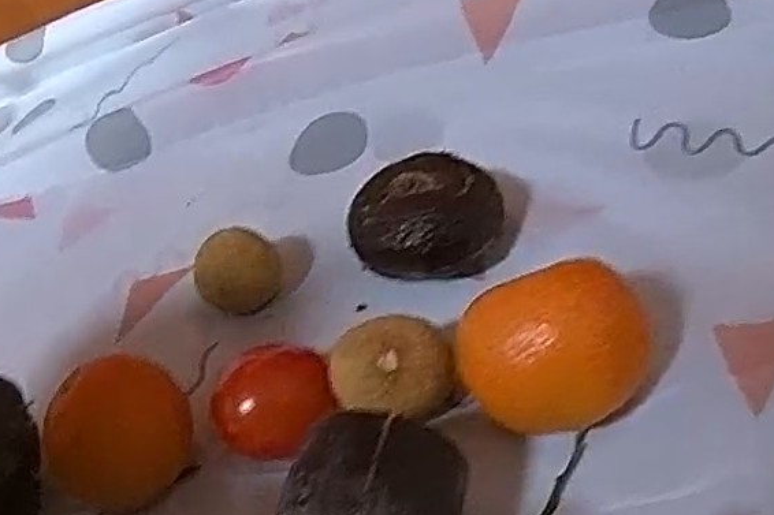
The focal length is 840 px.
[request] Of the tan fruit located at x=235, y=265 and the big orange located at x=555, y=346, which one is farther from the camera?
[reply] tan fruit
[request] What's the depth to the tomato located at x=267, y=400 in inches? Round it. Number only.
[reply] 7
